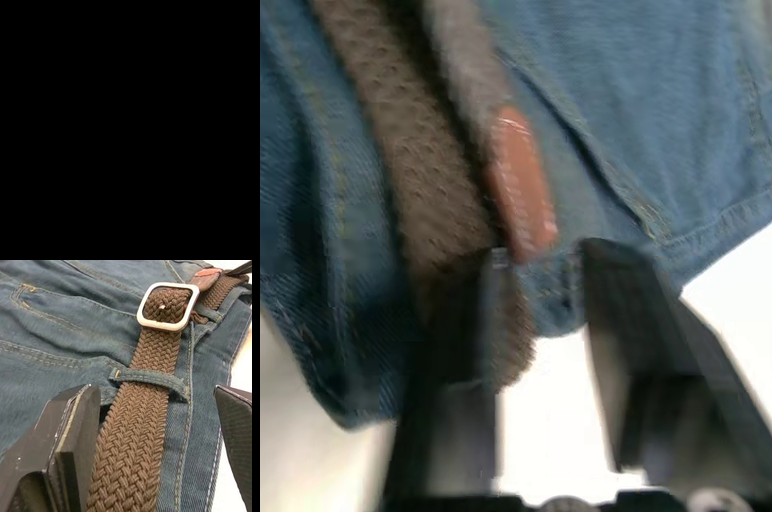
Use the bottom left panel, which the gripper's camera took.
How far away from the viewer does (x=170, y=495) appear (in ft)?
0.449

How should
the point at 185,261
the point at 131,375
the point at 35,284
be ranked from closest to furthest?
the point at 131,375, the point at 35,284, the point at 185,261

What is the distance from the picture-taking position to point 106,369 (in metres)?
0.186

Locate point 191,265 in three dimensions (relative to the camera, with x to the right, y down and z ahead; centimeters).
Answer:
(9.1, -16.8, 34.6)

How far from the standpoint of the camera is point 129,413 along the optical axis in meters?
0.151

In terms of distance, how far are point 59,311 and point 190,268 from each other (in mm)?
206

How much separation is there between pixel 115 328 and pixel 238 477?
176mm

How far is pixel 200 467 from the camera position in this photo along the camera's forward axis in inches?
5.86

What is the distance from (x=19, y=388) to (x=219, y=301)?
0.211 metres

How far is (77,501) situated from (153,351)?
14.2 cm

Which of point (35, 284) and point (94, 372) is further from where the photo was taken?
point (35, 284)

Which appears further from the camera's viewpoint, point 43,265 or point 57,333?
point 43,265

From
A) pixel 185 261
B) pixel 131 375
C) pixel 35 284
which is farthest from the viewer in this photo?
pixel 185 261

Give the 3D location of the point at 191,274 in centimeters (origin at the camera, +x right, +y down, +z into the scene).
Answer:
(8.5, -14.6, 32.6)

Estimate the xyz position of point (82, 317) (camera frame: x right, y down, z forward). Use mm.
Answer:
(-39, -61, 231)

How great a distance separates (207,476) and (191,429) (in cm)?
3.1

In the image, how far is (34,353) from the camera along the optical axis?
0.643ft

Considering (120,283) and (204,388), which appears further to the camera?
(120,283)

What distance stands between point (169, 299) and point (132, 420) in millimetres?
112

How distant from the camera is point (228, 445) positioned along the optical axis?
0.086 m

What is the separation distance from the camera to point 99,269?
11.58 inches

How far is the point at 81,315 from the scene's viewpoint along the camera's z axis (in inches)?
9.15

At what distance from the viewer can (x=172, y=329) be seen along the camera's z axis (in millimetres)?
197
